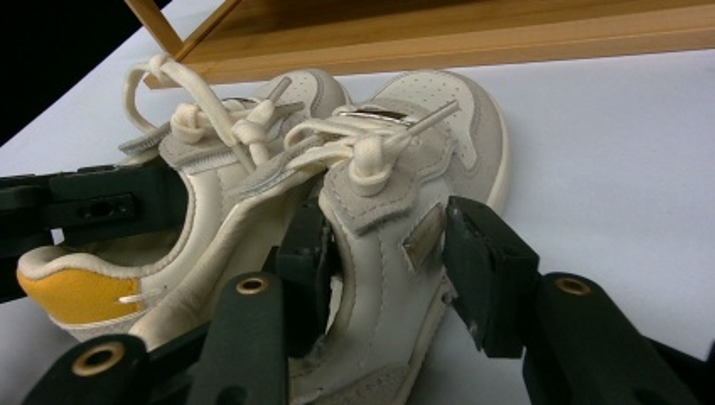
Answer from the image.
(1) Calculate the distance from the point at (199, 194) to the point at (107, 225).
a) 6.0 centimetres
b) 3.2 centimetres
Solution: b
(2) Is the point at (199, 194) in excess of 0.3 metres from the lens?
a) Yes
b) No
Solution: b
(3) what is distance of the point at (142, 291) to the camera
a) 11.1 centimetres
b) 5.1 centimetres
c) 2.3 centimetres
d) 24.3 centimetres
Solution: a
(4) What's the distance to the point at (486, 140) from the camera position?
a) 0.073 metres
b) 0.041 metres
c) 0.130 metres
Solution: c
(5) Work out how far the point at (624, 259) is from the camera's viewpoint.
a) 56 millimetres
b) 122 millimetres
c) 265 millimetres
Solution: b
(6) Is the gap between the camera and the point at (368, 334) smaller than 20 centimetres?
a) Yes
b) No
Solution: a
